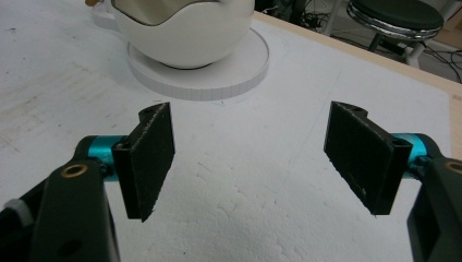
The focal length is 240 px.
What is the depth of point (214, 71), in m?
0.25
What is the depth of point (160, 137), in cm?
9.6
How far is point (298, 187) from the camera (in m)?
0.18
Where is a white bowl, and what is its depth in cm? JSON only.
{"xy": [186, 32], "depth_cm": 18.9}
